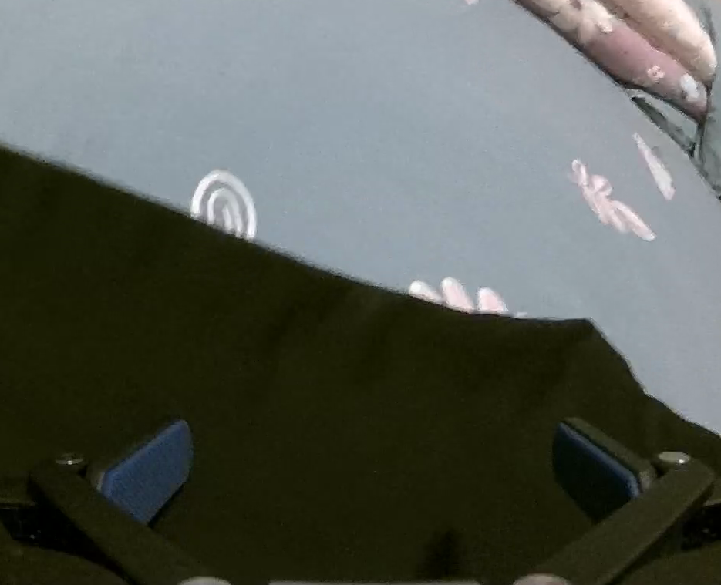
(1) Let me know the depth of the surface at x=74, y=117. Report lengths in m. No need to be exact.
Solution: 0.20
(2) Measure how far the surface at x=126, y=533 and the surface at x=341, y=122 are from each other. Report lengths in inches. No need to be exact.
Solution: 10
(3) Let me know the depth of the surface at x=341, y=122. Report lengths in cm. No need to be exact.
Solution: 30
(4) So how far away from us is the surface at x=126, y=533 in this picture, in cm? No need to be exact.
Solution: 8
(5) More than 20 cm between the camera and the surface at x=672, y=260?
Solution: Yes
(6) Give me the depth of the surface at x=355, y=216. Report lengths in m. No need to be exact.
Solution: 0.27
